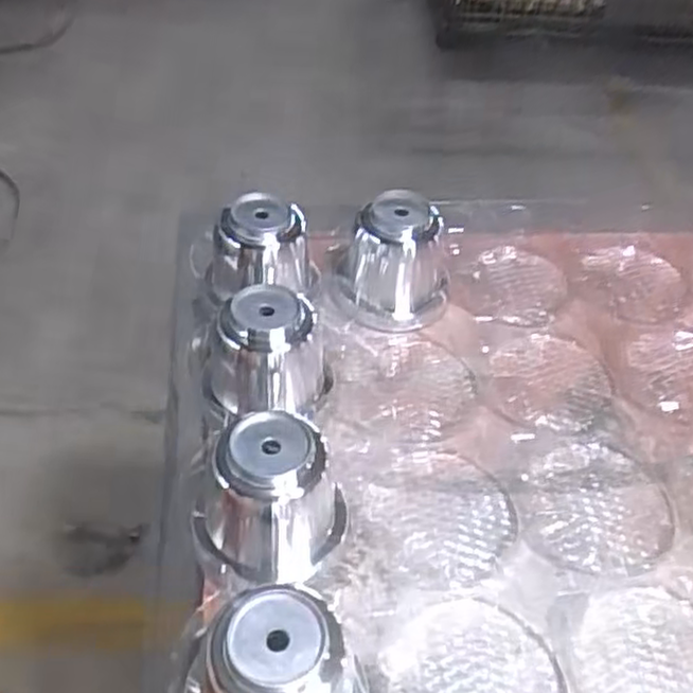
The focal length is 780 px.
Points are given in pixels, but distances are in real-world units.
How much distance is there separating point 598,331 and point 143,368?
1.115 meters

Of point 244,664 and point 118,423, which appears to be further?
point 118,423

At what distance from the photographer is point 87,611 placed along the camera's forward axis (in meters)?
1.181

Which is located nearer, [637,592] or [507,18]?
[637,592]

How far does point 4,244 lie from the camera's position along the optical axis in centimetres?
169.6

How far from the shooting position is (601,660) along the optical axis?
1.424 feet

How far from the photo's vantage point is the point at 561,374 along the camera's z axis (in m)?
0.591

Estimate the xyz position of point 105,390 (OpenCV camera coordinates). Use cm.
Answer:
(-47.9, 8.7, 155.0)

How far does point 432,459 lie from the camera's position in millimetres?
525

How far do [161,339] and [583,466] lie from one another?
3.899 feet

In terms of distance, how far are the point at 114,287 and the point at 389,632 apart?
1.345 meters

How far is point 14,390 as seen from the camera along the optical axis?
1.491m

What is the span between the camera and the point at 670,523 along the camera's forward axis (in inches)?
19.69

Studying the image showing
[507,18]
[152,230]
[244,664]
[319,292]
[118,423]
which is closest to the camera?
[244,664]

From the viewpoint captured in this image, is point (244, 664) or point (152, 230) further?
point (152, 230)

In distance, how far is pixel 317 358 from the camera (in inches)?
20.64

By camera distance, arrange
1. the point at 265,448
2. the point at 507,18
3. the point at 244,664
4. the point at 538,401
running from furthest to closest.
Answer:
the point at 507,18 → the point at 538,401 → the point at 265,448 → the point at 244,664

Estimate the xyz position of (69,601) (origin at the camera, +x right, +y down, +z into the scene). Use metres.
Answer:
(-0.422, 0.388, 1.187)

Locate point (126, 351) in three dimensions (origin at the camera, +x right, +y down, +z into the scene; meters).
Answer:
(-0.454, 0.010, 1.612)

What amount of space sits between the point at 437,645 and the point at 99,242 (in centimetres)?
170.6

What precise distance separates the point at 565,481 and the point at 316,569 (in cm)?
18.0

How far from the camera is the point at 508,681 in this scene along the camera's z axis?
42.2cm

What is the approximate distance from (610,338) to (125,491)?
2.989 feet
